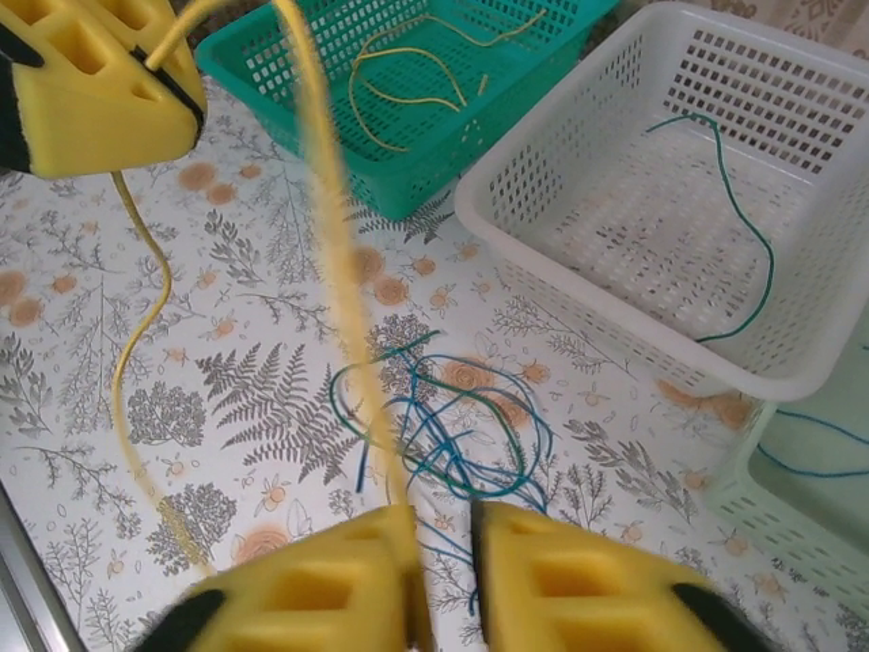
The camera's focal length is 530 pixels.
gripper approach offset of the pale green basket seen at (809, 522) (centimeters): 14
the pale green basket seen at (809, 522) lateral side relative to the gripper: right
